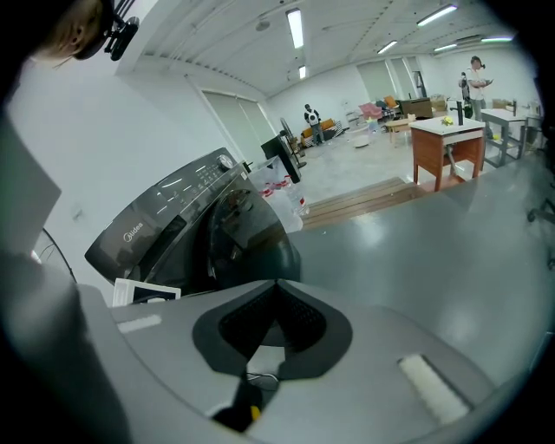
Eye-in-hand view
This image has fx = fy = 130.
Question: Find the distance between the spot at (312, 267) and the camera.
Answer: 33.0 inches

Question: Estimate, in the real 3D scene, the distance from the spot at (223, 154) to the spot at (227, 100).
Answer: 127.8 inches

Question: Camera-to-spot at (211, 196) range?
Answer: 14.9 inches

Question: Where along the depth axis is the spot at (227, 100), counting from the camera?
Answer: 92.1 inches

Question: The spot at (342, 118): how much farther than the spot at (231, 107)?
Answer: 78.3 inches

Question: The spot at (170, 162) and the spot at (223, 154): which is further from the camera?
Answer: the spot at (170, 162)

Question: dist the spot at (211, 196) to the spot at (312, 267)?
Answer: 29.6 inches

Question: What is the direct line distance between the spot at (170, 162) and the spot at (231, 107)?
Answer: 96.2 inches

